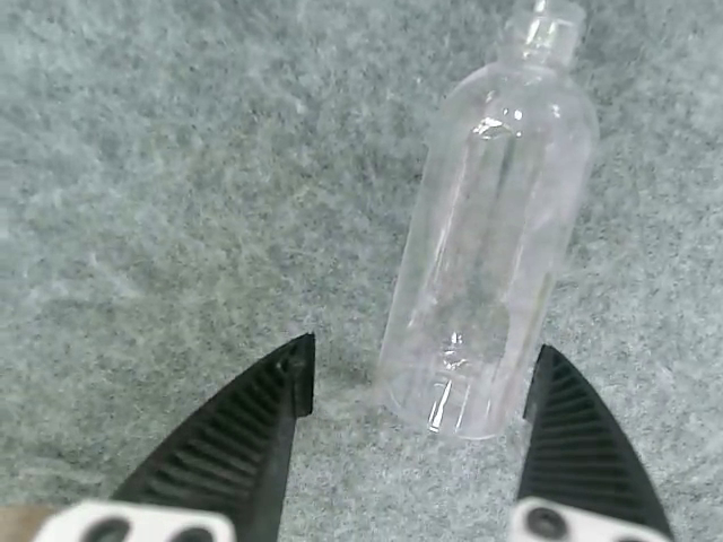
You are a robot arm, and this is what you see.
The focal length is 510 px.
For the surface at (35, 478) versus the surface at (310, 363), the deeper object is the surface at (35, 478).
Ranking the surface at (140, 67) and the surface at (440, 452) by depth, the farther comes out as the surface at (440, 452).
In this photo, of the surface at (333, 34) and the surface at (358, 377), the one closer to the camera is the surface at (333, 34).
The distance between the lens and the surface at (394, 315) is 165mm.
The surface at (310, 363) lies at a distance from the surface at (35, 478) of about 103mm.
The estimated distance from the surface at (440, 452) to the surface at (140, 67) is 154mm.
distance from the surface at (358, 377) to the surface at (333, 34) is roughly 104mm
